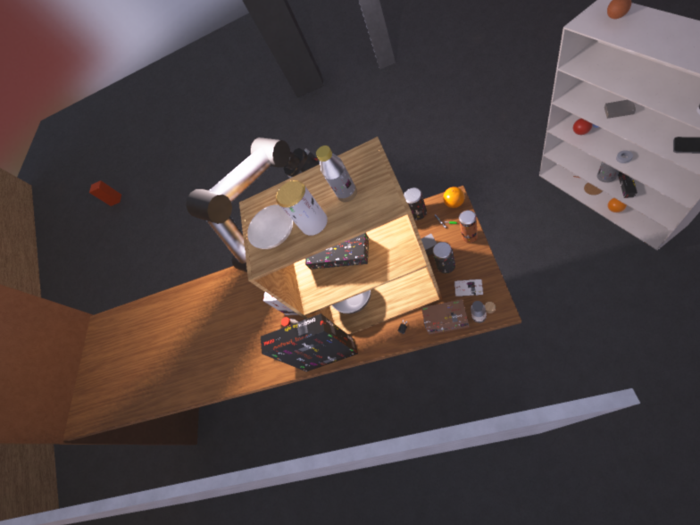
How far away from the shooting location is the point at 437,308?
43.82 inches

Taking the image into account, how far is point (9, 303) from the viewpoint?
1.465 metres

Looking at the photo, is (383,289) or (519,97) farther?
(519,97)

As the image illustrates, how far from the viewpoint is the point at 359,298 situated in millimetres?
1297

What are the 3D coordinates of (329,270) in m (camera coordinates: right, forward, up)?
(-0.060, 1.078, -0.023)

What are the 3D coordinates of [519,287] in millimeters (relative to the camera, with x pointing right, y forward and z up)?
(905, 1914, -136)

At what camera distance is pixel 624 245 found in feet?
5.988

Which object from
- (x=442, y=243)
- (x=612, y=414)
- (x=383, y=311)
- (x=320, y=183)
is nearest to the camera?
(x=320, y=183)

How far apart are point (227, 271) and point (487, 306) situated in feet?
3.562

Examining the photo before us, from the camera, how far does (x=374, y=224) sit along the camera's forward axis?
76.8 cm

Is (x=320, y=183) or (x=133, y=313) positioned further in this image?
(x=133, y=313)

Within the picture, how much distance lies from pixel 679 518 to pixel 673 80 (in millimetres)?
1646

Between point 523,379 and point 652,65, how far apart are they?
141.3cm

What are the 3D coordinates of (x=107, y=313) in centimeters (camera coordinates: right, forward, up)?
(-116.5, 173.8, -24.7)

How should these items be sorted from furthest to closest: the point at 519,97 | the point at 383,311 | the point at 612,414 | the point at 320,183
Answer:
the point at 519,97 > the point at 612,414 > the point at 383,311 > the point at 320,183

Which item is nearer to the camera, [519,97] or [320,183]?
[320,183]

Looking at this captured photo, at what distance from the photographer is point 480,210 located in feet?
7.183

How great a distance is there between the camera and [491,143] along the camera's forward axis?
7.793 feet

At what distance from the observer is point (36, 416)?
143.3cm

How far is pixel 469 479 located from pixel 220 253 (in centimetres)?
220.6

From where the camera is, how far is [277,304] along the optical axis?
1273mm

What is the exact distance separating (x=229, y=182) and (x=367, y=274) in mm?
528

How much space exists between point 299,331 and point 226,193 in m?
0.491
